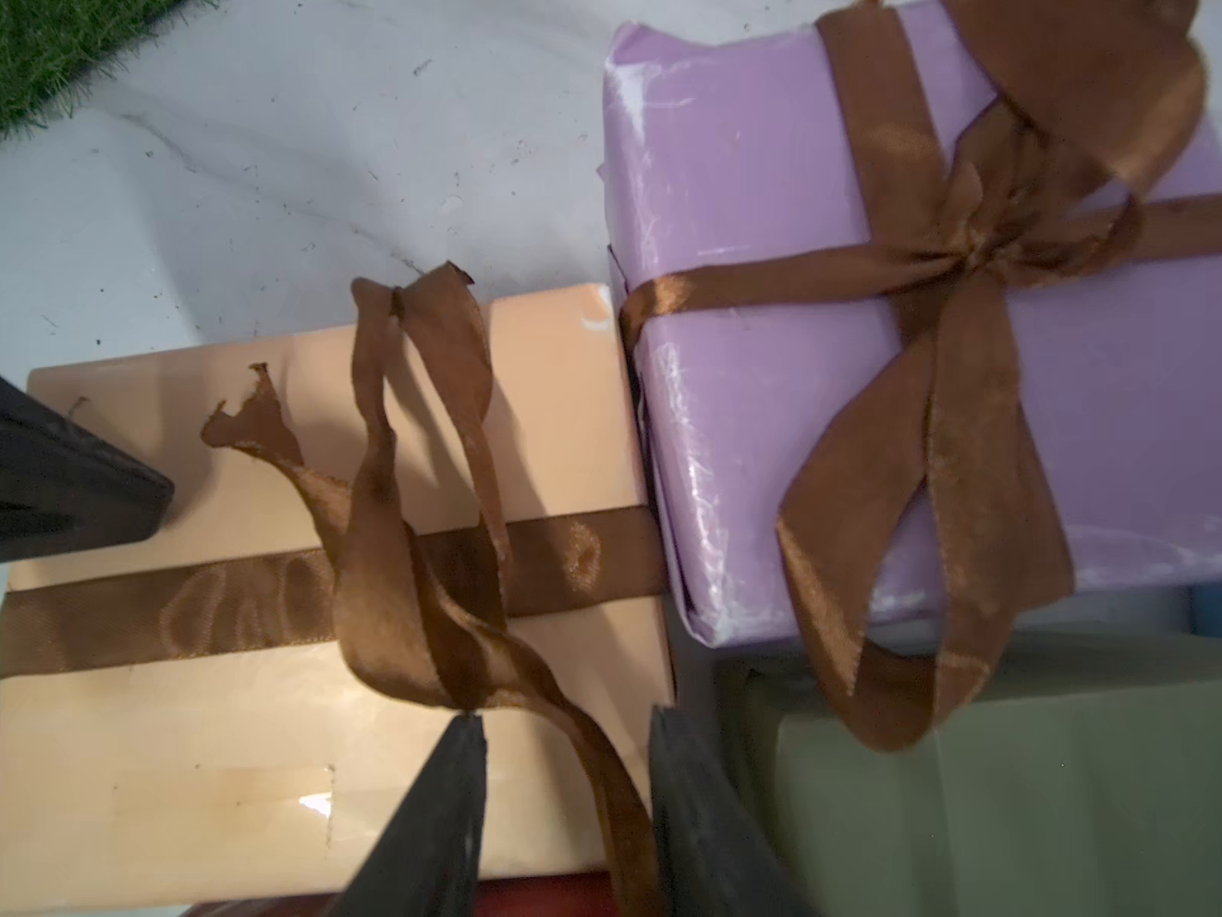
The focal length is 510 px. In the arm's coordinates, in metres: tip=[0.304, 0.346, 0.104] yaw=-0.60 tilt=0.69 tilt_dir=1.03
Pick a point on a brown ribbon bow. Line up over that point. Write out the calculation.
Brown ribbon bow: pixel (1096, 71)
Where the gripper would land: (565, 729)
Offset right in the image: about 0.103 m
Offset up in the image: about 0.117 m
Image right, in the arm's axes = (cos(yaw), sin(yaw)) = (cos(-0.60), sin(-0.60)) = (0.825, -0.565)
Image up, in the arm's axes = (-sin(yaw), cos(yaw)) = (0.565, 0.825)
Move = offset right * image right + offset up * image up = 0.103 * (0.825, -0.565) + 0.117 * (0.565, 0.825) = (0.151, 0.038) m
New position = tip + move = (0.304, 0.346) + (0.151, 0.038) = (0.455, 0.384) m
Distance to move = sqrt(0.151^2 + 0.038^2) = 0.156 m
Already lined up (within 0.02 m)? 0.156 >= 0.02, so no
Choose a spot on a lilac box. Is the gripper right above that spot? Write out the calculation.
Lilac box: pixel (1162, 374)
Where the gripper would land: (565, 729)
Offset right in the image: about 0.122 m
Offset up in the image: about 0.066 m
Image right, in the arm's axes = (cos(yaw), sin(yaw)) = (cos(-0.60), sin(-0.60)) = (0.825, -0.565)
Image up, in the arm's axes = (-sin(yaw), cos(yaw)) = (0.565, 0.825)
Move = offset right * image right + offset up * image up = 0.122 * (0.825, -0.565) + 0.066 * (0.565, 0.825) = (0.138, -0.014) m
New position = tip + move = (0.304, 0.346) + (0.138, -0.014) = (0.442, 0.332) m
Distance to move = sqrt(0.138^2 + (-0.014)^2) = 0.139 m
Lined up (within 0.02 m)? 0.139 >= 0.02, so no
